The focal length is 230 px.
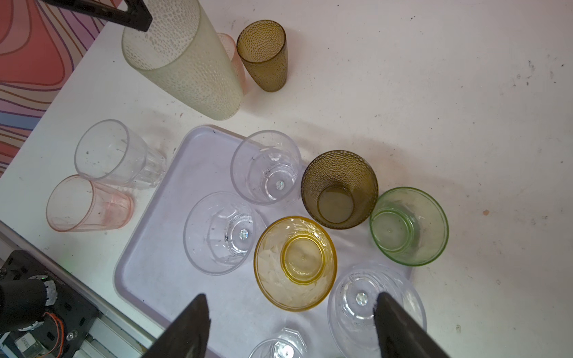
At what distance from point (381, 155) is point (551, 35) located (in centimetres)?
30.7

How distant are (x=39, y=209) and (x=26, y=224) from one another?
3.2 centimetres

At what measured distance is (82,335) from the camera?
13.16 inches

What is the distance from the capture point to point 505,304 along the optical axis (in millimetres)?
265

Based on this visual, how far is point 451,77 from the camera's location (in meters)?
0.346

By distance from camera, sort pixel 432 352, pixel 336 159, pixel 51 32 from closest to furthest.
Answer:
pixel 432 352 < pixel 336 159 < pixel 51 32

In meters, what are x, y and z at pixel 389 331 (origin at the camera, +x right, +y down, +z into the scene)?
(0.036, 0.050, 0.082)

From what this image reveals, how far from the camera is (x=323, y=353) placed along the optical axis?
0.926 ft

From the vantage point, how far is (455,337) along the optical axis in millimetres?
265

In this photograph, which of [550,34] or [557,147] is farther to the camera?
[550,34]

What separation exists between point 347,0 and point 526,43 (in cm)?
28.7

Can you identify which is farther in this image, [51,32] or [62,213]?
[51,32]

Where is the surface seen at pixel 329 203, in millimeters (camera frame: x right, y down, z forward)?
(60, 32, 321)

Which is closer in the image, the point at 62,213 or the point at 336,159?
the point at 336,159

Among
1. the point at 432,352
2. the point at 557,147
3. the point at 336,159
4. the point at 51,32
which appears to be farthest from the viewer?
the point at 51,32

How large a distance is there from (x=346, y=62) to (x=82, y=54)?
2.016 ft

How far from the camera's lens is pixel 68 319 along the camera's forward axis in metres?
0.336

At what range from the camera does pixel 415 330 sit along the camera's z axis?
0.071 meters

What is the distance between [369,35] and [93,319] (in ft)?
1.982

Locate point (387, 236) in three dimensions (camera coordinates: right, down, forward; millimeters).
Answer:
(131, 70, 298)

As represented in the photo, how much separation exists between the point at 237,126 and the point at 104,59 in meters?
0.356

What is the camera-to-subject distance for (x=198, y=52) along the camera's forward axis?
20.6 centimetres

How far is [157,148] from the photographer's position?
1.329ft
